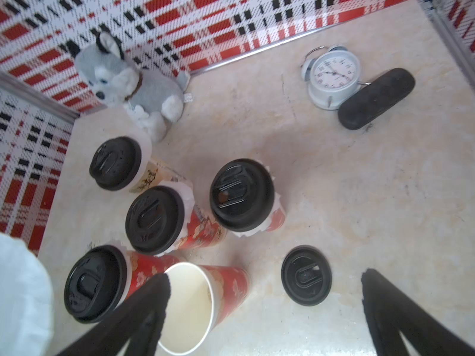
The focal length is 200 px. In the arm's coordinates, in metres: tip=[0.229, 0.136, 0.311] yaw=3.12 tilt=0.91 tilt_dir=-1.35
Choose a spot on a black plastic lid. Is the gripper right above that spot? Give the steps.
Black plastic lid: pixel (96, 281)
Where the gripper would land: (312, 274)
Offset right in the image ≈ -0.267 m
Offset up in the image ≈ -0.010 m
Image right, in the arm's axes = (cos(yaw), sin(yaw)) = (cos(3.12), sin(3.12)) = (-1.000, 0.022)
Image up, in the arm's axes = (-sin(yaw), cos(yaw)) = (-0.022, -1.000)
Move = offset right · image right + offset up · image up = -0.267 · (-1.000, 0.022) + (-0.010) · (-0.022, -1.000) = (0.267, 0.004) m
Goal = tip + move = (0.229, 0.136) + (0.267, 0.004) = (0.496, 0.140) m
Distance to move = √(0.267² + 0.004²) = 0.267 m
Lined up (within 0.02 m)? 0.267 ≥ 0.02, so no
